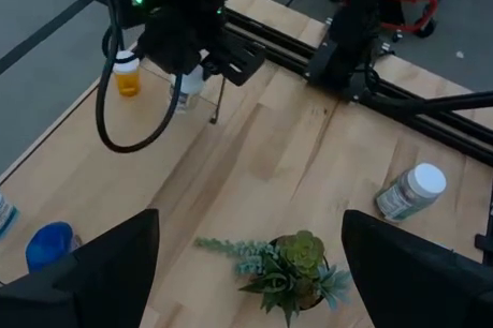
If you convert top-origin pixel y to y-up coordinates using y' = height - y, which has the smaller y', the white cap at (426, 177) or the blue round plastic bottle at (52, 244)?
(A) the white cap
(B) the blue round plastic bottle
Answer:
(B) the blue round plastic bottle
An arm moving in from the image's left side grabs the first object it reaches horizontally. Which is it, the blue round plastic bottle at (52, 244) or the white cap at (426, 177)?
(A) the white cap
(B) the blue round plastic bottle
Answer:
(B) the blue round plastic bottle
Which way should the white cap at (426, 177) be pushed to move it toward the nearest side edge of the photo, right or left?
(A) left
(B) right
Answer:
(B) right
If this photo were rotated 90 degrees counterclockwise, would the blue round plastic bottle at (52, 244) end up nearer the bottom or top?
(A) top
(B) bottom
Answer:
(B) bottom
